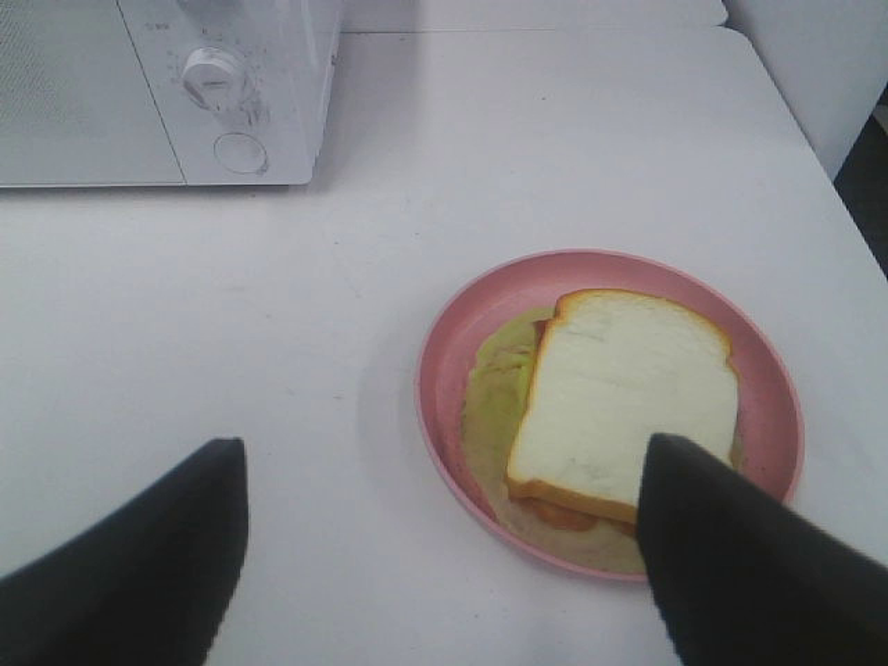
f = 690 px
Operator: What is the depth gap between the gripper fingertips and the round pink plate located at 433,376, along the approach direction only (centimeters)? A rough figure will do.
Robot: 26 centimeters
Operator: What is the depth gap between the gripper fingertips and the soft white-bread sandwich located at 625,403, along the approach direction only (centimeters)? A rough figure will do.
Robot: 21 centimeters
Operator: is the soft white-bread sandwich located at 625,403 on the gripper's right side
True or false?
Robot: True
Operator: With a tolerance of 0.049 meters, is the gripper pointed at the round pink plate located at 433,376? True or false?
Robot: False
